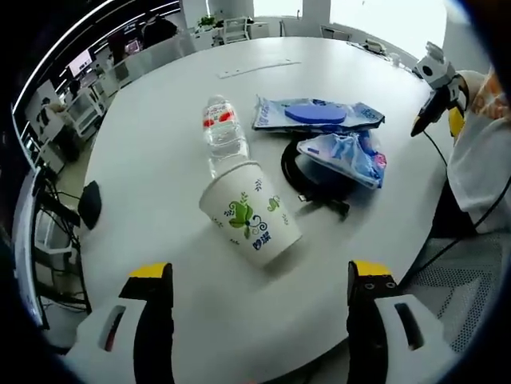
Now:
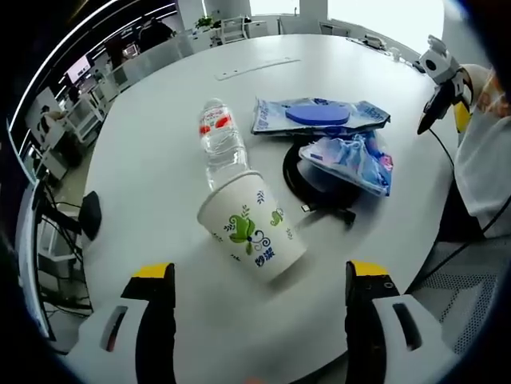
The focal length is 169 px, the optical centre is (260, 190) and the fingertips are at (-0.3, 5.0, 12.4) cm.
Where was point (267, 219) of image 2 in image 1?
[265, 205]
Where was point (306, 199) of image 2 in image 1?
[303, 190]
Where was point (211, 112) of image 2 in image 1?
[215, 107]
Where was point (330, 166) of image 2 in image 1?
[325, 159]
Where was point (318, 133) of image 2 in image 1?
[315, 130]
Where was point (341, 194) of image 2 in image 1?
[336, 187]
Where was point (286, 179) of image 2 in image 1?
[284, 171]
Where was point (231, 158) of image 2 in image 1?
[233, 149]
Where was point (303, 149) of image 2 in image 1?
[300, 143]
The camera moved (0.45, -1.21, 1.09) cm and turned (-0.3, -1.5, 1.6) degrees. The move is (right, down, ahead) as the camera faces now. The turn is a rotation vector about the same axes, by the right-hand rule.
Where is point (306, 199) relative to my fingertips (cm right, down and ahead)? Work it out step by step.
Same point in image 1: (303, 190)
Lens distortion: small
Without the rotation = (303, 190) rotated by (0.3, 1.5, -1.6) degrees = (308, 188)
Parallax in y = 188 - 199 = -11 px
Pixels from centre = 188 - 190 = -2 px
Depth = (focal length * move down - pixels from centre * move ahead) / parallax = (169 * (-1.21) - (-2) * 1.09) / (-11) = (-204.49 - (-2.18)) / (-11) = -202.31 / (-11) = 18.4 cm
Right of the camera: about 5.2 cm
Down from the camera: about 1.0 cm
Offset = (right, down, depth) - fingertips = (5.2, 1.0, 18.4) - (-0.3, 5.0, 12.4) = (5.5, -4.0, 6.0) cm
Would closing now pinch that exact spot? no
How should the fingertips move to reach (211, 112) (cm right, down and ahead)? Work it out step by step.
Same point in image 1: (215, 107)
Lens distortion: too large to triangulate
Depth: about 20.3 cm
Right of the camera: about -6.5 cm
Down from the camera: about -10.4 cm
Offset = (right, down, depth) - fingertips = (-6.5, -10.4, 20.3) - (-0.3, 5.0, 12.4) = (-6.2, -15.4, 7.9) cm
Would closing now pinch that exact spot? no
